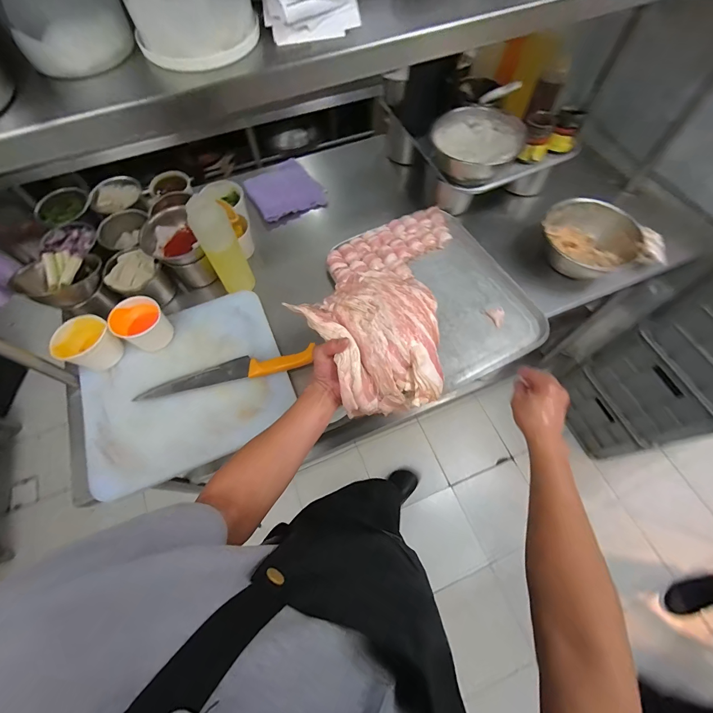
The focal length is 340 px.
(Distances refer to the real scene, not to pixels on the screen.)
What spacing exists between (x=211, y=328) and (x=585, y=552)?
27.54 inches

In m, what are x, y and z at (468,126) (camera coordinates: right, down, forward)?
(0.261, -0.537, 0.782)

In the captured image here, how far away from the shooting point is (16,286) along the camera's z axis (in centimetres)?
65.2

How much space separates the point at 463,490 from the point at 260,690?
130.9cm

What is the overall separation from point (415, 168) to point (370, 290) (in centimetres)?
66.7

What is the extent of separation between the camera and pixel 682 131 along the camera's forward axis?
741 millimetres

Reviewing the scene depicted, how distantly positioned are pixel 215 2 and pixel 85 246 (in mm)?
655

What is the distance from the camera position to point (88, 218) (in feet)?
2.582

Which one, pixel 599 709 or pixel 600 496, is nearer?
pixel 599 709

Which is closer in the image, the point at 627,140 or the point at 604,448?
the point at 627,140

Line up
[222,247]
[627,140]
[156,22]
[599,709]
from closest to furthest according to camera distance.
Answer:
[599,709] < [156,22] < [222,247] < [627,140]

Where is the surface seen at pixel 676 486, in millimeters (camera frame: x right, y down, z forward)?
(1240, 505, 1302)

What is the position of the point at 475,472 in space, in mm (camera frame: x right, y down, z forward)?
(481, 466, 1353)

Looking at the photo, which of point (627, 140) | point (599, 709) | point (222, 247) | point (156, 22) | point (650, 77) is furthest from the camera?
point (627, 140)

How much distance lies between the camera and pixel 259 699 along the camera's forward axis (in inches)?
6.88

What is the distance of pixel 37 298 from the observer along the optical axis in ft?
2.059

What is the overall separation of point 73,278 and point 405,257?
0.704 metres

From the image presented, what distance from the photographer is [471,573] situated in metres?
1.216

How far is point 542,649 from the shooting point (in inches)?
12.65

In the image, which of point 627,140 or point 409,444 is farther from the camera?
point 409,444

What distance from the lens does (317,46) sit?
384mm

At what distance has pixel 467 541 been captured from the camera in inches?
49.80

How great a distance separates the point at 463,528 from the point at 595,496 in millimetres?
522
